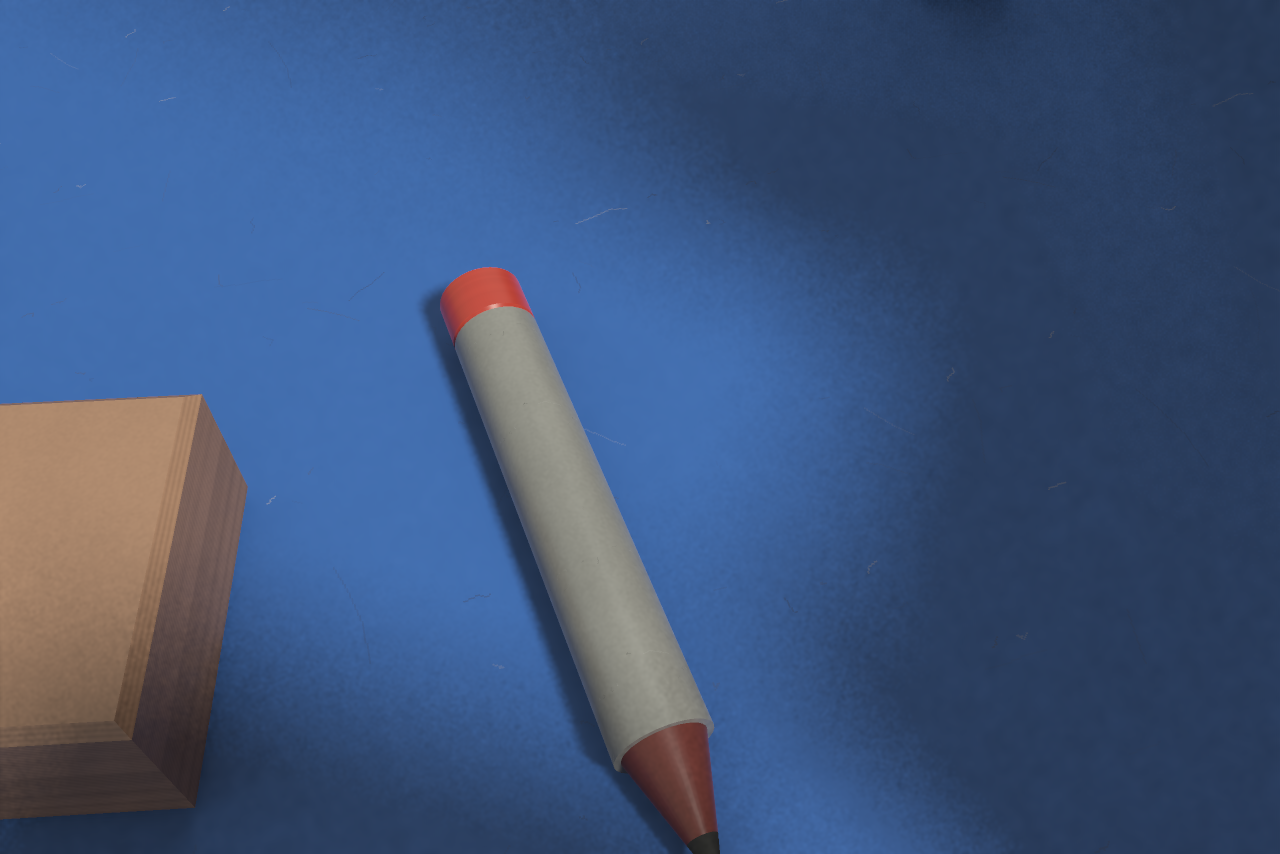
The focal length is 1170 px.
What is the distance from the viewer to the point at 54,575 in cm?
16.7

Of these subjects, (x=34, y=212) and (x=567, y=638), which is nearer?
(x=567, y=638)

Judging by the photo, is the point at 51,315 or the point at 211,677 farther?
the point at 51,315

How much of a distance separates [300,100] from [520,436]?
12.6 centimetres

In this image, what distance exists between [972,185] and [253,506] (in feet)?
0.546

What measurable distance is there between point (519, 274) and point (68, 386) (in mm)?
91

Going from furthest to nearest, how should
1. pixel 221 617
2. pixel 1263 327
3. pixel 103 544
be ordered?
1. pixel 1263 327
2. pixel 221 617
3. pixel 103 544

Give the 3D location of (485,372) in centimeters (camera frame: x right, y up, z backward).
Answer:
(-2.8, 1.0, -21.1)

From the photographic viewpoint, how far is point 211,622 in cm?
18.8

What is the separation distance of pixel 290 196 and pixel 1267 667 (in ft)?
0.696

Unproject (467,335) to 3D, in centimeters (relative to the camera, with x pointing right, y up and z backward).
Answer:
(-3.2, 1.7, -21.6)

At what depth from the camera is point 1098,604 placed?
0.653 feet

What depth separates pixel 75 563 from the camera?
168 mm

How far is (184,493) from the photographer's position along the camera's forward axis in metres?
0.179

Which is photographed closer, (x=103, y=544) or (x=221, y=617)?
(x=103, y=544)

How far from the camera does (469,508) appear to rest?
8.29 inches

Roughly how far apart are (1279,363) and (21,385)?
24.6cm

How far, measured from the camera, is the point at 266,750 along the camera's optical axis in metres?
0.184

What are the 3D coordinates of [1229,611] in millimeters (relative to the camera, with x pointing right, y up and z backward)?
(100, -31, -198)

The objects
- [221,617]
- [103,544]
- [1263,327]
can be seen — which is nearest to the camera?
[103,544]

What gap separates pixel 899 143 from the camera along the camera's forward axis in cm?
26.9

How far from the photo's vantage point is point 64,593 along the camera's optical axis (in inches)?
6.51

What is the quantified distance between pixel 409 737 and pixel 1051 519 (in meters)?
0.117
